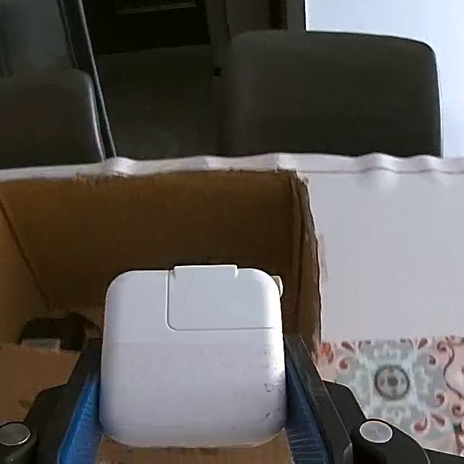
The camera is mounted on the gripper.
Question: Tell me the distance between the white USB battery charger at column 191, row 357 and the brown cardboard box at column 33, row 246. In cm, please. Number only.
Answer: 28.7

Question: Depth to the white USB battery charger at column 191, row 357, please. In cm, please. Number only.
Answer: 10.0

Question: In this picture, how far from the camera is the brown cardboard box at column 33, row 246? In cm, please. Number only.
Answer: 35.5

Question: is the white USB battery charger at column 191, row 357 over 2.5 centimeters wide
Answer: yep

